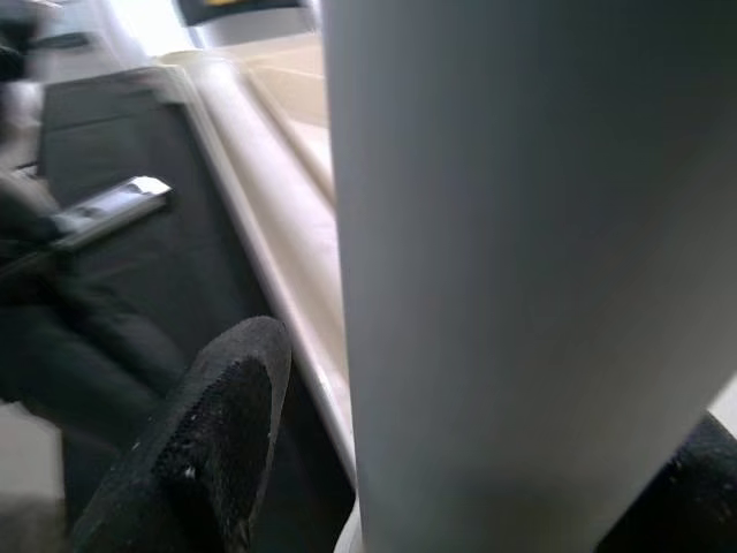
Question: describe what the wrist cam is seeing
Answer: A smooth grey object fills much of the right side, very close to the camera, with dark gripper fingers at the bottom left and bottom right. Behind it on the left is a blurry background with a long pale rail-like edge, a dark flat surface, dark shapes and a shiny silver piece. The top of the frame is bright and washed out.

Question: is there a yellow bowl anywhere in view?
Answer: No, no bowl visible.

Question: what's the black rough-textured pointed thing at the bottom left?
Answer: A gripper finger

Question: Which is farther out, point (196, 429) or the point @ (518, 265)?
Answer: point (196, 429)

